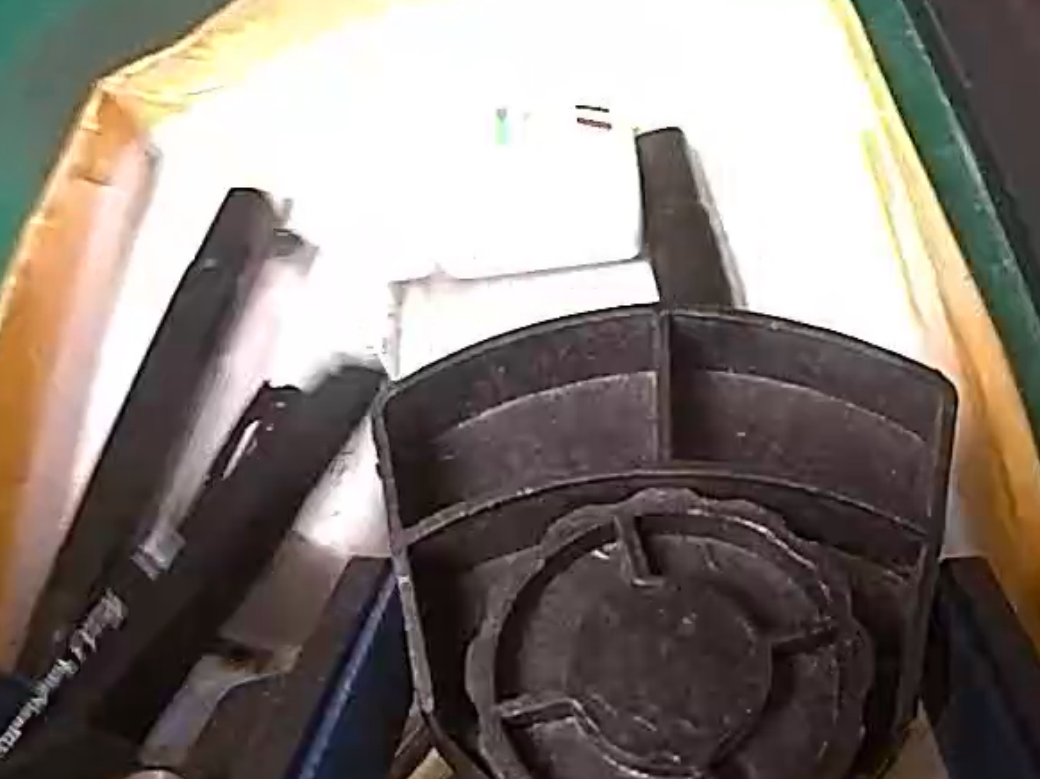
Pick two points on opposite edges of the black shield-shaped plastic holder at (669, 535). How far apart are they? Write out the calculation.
True size ≈ 5.4 cm
Edge pixels: (403, 593), (921, 654)
Size in the image = √((921 - 403)² + (654 - 593)²) = 522 px
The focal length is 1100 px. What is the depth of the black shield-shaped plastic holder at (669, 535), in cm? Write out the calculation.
Distance = focal length × true size / size in the image = 1100 × 5.4 / 522 = 11.4 cm
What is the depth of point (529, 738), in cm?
10.1
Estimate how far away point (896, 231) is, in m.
0.19
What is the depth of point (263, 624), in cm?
18.0
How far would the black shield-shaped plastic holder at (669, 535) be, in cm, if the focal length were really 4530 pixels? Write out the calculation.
Distance = focal length × true size / size in the image = 4530 × 5.4 / 522 = 46.9 cm
